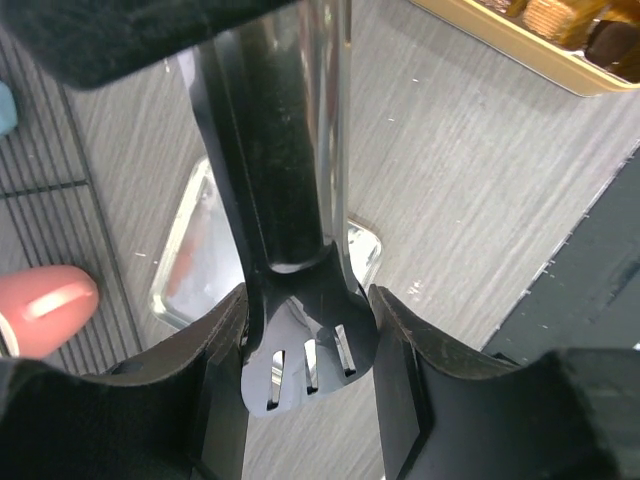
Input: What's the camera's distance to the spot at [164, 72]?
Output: approximately 34.1 cm
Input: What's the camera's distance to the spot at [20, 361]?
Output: approximately 3.4 cm
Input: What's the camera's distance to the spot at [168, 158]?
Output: approximately 36.1 cm
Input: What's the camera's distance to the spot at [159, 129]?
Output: approximately 35.5 cm
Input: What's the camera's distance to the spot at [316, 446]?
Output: approximately 42.4 cm
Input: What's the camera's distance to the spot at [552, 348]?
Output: approximately 34.8 cm
